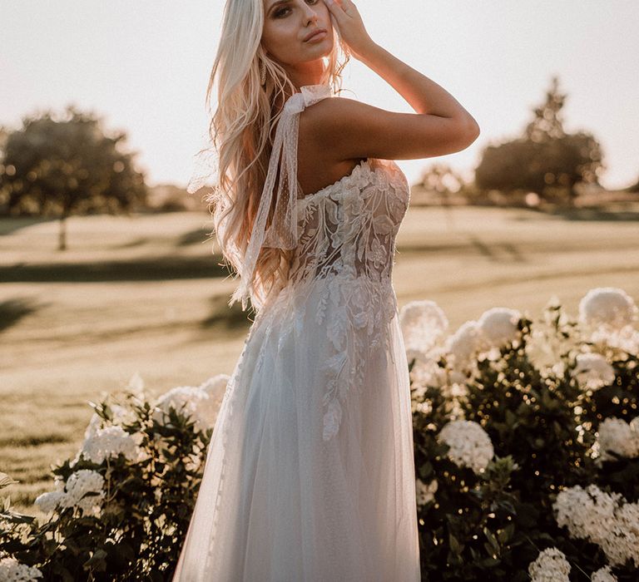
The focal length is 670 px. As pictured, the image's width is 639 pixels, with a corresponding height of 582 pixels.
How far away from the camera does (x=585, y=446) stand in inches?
176

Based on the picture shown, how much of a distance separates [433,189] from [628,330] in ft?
224

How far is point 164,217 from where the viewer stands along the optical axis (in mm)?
58688

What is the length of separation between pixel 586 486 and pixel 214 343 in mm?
12120

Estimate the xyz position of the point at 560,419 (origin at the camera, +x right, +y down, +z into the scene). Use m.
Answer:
(1.59, 0.85, 4.42)

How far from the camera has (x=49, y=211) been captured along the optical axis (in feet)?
139

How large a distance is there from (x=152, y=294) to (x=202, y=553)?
2167 cm

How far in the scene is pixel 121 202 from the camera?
42750 mm

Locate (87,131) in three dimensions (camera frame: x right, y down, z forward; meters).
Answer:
(-14.88, -10.23, 42.94)

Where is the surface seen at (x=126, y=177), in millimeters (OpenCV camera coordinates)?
(-12375, -7297, 42969)

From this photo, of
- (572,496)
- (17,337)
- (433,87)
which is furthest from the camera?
(17,337)

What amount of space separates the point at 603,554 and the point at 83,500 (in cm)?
282

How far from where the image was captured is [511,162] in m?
74.2

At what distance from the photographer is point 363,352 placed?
9.78 feet

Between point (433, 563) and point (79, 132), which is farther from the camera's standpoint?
point (79, 132)

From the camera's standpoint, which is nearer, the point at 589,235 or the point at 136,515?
the point at 136,515

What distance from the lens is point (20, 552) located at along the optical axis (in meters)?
3.18

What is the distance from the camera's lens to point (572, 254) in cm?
2952

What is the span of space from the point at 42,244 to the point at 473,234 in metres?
26.0

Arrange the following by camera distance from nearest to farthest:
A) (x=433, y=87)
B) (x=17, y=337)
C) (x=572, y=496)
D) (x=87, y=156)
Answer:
(x=433, y=87) → (x=572, y=496) → (x=17, y=337) → (x=87, y=156)

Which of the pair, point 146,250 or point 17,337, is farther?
point 146,250

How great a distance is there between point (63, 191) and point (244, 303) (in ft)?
136

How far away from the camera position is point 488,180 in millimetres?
75688
